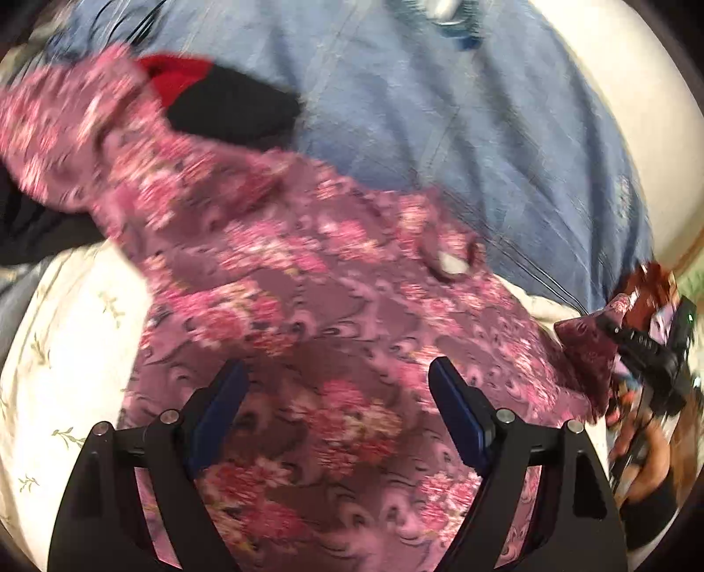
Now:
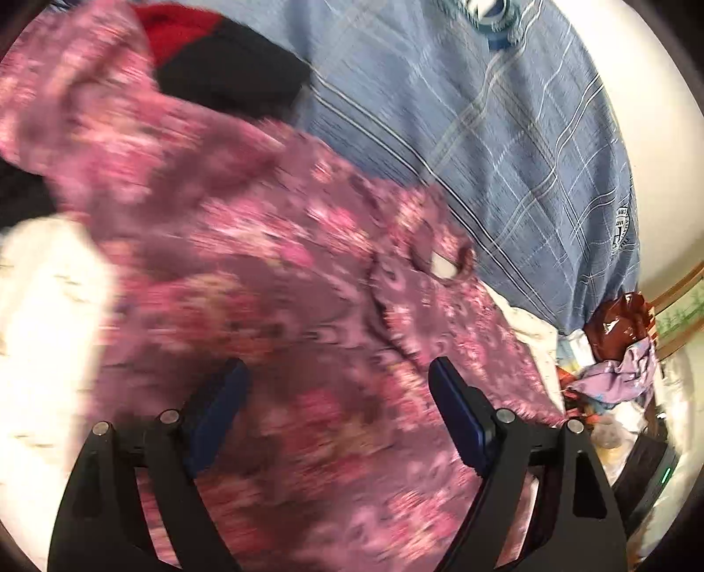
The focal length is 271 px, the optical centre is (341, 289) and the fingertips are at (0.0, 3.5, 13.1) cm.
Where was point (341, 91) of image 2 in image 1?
[329, 115]
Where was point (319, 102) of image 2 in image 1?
[312, 129]
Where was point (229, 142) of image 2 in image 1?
[241, 171]
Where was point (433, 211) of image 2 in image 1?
[435, 213]
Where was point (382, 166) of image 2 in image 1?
[378, 178]
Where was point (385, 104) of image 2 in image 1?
[371, 120]
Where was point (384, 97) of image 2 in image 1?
[369, 114]
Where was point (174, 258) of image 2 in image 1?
[202, 272]
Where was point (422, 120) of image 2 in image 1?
[406, 129]
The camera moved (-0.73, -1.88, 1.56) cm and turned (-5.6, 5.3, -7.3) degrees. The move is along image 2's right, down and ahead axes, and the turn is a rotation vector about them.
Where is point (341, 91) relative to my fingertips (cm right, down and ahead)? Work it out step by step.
Match in image 1: (329, 115)
Lens distortion: too large to triangulate
Depth ~ 19.3 cm
Right of the camera ~ 0.0 cm
Down from the camera ~ -17.6 cm
Offset = (right, down, depth) - fingertips = (0.0, -17.6, 19.3) - (0.0, 3.5, 13.1) = (0.0, -21.1, 6.2) cm
Would the fingertips close on that exact spot? no
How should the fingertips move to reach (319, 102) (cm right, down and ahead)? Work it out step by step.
Match in image 1: (312, 129)
Lens distortion: too large to triangulate
Depth ~ 20.1 cm
Right of the camera ~ -2.0 cm
Down from the camera ~ -16.9 cm
Offset = (right, down, depth) - fingertips = (-2.0, -16.9, 20.1) - (0.0, 3.5, 13.1) = (-2.0, -20.4, 7.0) cm
Would the fingertips close on that exact spot? no
